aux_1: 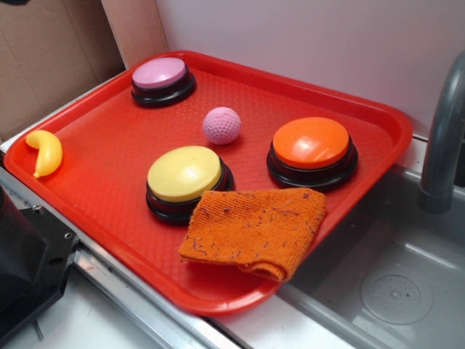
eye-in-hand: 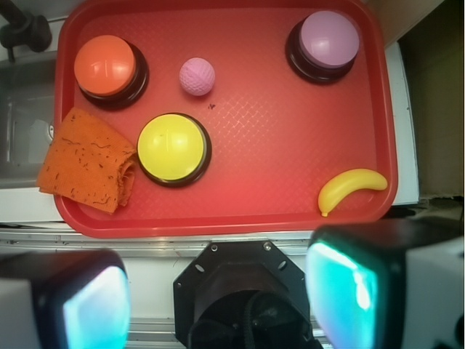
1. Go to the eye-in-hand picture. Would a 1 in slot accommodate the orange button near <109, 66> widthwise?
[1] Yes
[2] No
[2] No
